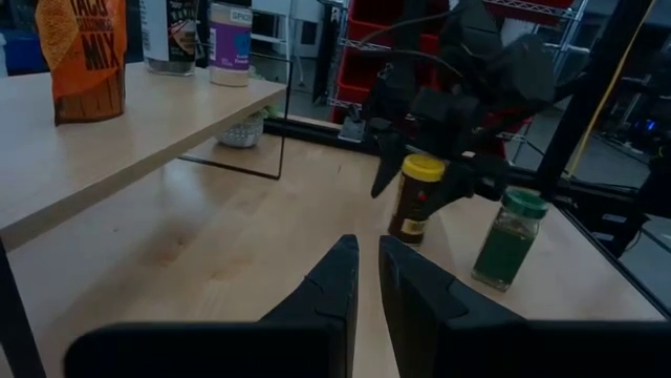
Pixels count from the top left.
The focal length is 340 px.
**Question:** What depth would a depth sensor at the camera report for the yellow-lidded jar at pixel (418, 200), in centimeters?
**Answer:** About 39.3 cm.

**Question:** What depth would a depth sensor at the camera report for pixel (303, 267), in centimeters?
**Answer:** About 35.9 cm.

**Question:** What depth would a depth sensor at the camera report for pixel (358, 43), in centimeters?
**Answer:** About 183.1 cm.

**Question:** What depth would a depth sensor at the camera report for pixel (184, 17), in centimeters?
**Answer:** About 38.7 cm.

**Question:** What depth would a depth sensor at the camera report for pixel (190, 271), in centimeters?
**Answer:** About 32.3 cm.

**Question:** What depth would a depth sensor at the camera report for pixel (260, 148), in centimeters?
**Answer:** About 62.9 cm.

